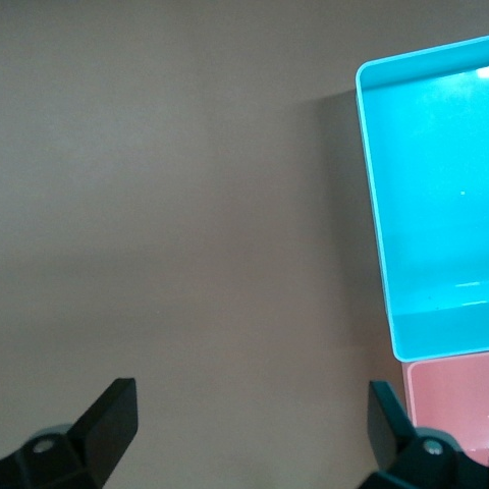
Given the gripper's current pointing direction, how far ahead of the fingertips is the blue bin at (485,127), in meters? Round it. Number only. 0.33
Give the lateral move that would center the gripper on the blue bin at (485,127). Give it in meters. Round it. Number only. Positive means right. 0.26
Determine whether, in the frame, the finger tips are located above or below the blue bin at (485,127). below
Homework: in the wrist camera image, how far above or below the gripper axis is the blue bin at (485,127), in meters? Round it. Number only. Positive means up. 0.17
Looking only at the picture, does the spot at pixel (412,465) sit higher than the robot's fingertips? no
